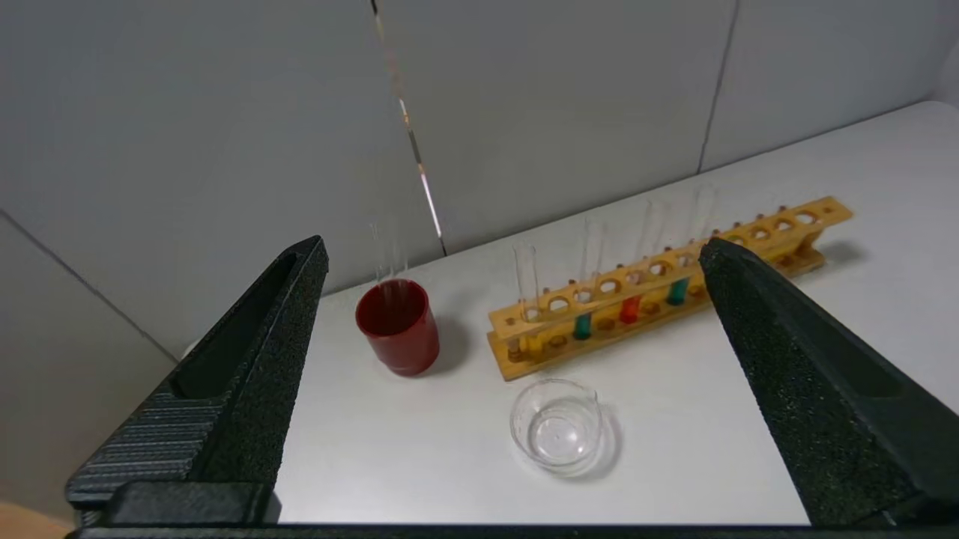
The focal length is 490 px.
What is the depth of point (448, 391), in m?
0.555
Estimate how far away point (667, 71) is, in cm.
59.9
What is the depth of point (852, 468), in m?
0.072
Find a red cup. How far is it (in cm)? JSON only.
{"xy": [394, 315], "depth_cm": 57.7}
